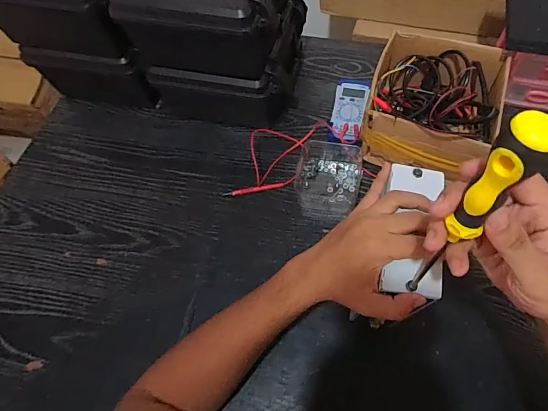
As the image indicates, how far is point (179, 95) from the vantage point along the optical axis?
0.759 m

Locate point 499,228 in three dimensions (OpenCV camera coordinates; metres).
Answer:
(0.149, 0.016, 0.231)

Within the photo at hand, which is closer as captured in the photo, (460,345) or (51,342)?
(460,345)

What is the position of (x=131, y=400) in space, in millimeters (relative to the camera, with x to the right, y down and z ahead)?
(-148, 209, 450)

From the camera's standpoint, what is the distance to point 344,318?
1.767 feet

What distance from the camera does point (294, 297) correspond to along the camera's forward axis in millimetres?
401

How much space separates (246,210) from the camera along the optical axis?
634 millimetres

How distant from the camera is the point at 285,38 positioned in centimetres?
65.5

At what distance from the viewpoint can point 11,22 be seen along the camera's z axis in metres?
0.675

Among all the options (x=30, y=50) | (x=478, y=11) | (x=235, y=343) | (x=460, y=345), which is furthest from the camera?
(x=478, y=11)

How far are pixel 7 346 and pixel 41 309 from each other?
5.7 cm

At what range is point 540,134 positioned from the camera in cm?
16.9

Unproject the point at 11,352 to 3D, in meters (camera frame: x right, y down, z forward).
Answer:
(-0.355, 0.200, 0.600)

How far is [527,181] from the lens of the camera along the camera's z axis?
0.232 m

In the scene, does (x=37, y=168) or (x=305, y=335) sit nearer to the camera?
(x=305, y=335)

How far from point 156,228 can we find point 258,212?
16.4 cm

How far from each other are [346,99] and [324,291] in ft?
1.374

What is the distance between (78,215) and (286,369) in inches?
16.29

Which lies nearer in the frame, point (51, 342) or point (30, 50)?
point (51, 342)

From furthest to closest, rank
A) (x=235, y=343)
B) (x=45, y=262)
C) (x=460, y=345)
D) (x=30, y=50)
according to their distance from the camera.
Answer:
(x=30, y=50), (x=45, y=262), (x=460, y=345), (x=235, y=343)

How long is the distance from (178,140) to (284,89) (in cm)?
21.8

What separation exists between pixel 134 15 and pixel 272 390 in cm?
56.3

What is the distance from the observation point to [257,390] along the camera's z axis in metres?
0.522
